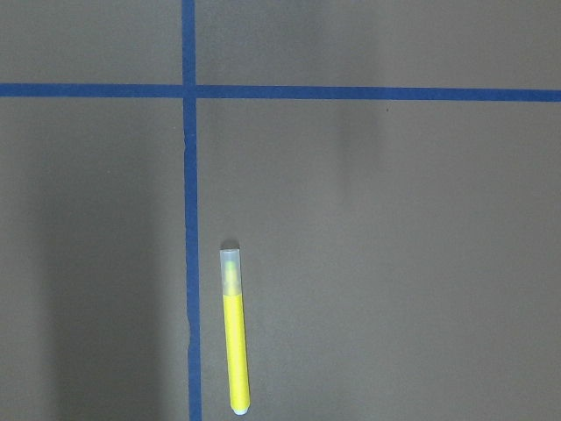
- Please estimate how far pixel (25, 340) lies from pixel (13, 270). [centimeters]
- Close to 5.7 centimeters.
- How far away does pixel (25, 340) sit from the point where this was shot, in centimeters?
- I'd estimate 32.1 centimeters.
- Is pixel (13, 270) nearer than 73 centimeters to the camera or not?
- yes
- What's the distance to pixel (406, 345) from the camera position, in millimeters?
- The camera is 350 millimeters from pixel (406, 345).
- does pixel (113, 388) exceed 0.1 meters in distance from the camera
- yes
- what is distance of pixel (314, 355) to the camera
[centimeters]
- Pixel (314, 355) sits about 34.3 centimeters away.
